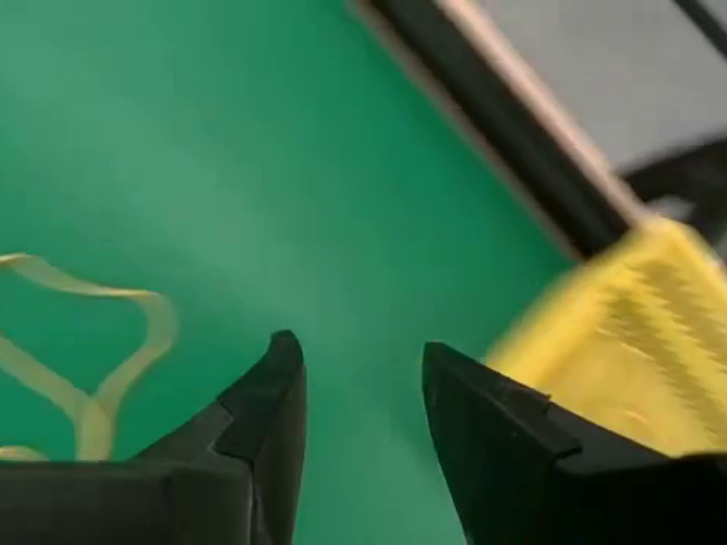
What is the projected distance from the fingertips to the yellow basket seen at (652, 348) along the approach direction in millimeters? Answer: 97
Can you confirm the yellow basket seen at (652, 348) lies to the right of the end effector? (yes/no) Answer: yes
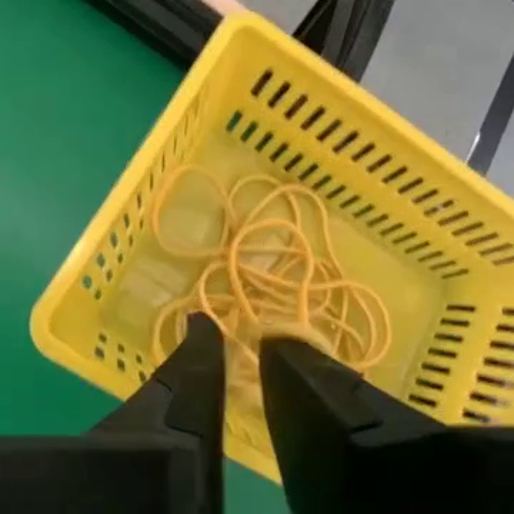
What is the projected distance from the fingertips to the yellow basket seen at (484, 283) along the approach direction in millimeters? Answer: 73
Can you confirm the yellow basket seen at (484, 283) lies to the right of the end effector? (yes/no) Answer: yes
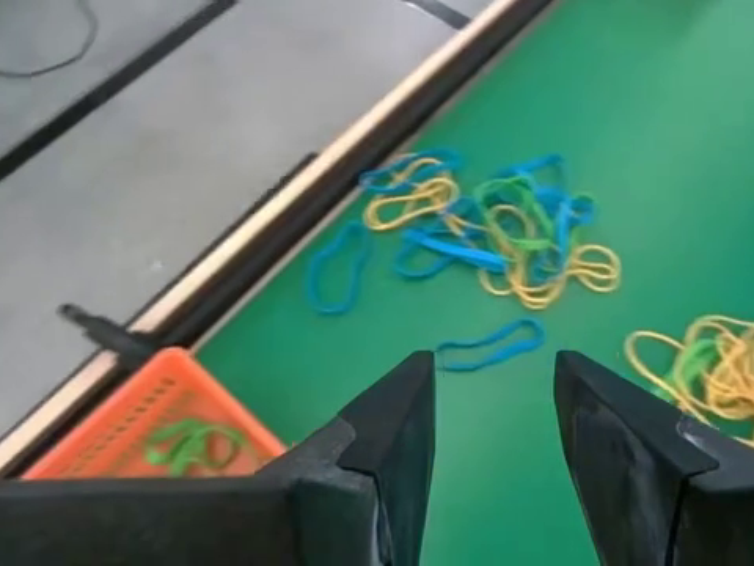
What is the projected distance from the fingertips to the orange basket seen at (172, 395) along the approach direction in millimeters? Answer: 169
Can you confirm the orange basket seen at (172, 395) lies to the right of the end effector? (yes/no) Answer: no
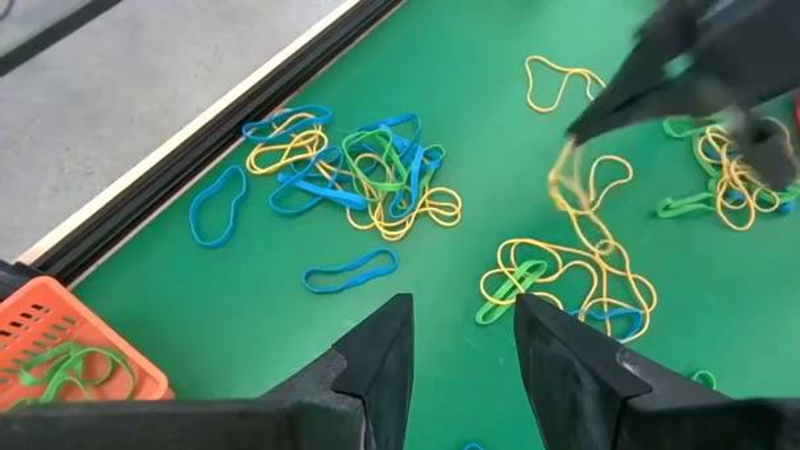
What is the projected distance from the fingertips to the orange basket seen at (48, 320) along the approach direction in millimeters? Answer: 145
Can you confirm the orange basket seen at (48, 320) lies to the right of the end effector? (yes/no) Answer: no
